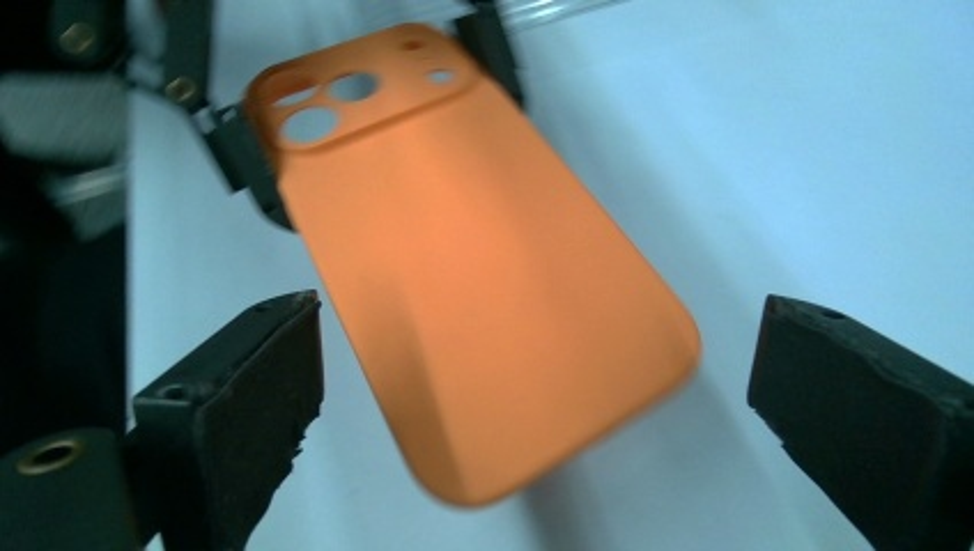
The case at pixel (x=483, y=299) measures 0.072 m across.
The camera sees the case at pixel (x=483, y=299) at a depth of 0.119 m.
